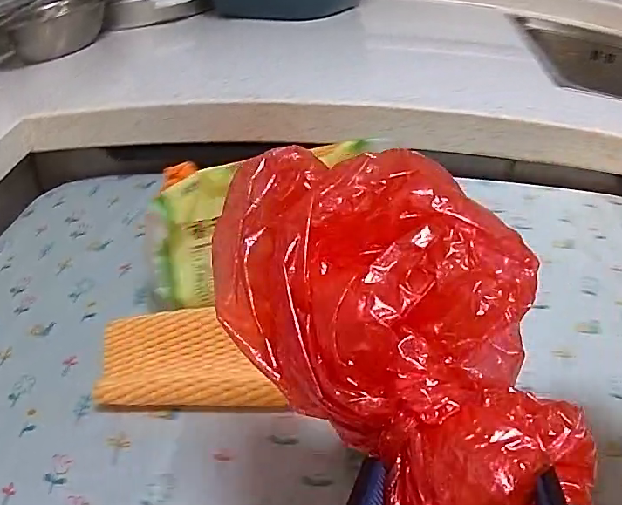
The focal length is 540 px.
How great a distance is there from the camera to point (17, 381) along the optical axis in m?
0.320

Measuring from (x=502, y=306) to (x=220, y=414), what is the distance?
0.678 feet

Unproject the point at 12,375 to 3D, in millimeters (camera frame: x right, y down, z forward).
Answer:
(-211, 72, 324)

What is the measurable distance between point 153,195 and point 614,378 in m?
0.414

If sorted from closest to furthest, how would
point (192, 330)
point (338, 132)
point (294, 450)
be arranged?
point (294, 450), point (192, 330), point (338, 132)

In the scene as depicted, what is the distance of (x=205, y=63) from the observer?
58.0 cm

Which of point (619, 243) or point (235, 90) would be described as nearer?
point (619, 243)

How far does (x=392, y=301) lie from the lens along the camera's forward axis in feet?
0.379

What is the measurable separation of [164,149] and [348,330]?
44.3cm

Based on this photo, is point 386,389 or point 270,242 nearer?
point 386,389

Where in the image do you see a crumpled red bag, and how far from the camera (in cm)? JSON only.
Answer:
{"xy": [401, 332], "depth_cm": 11.5}

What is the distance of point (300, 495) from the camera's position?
0.244m

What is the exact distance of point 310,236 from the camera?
125mm

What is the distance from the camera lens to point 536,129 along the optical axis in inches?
17.43

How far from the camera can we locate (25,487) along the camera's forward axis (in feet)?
0.837

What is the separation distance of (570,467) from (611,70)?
953mm

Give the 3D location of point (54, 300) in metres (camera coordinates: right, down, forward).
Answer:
(-0.201, 0.029, 0.383)

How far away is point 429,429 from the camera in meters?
0.106
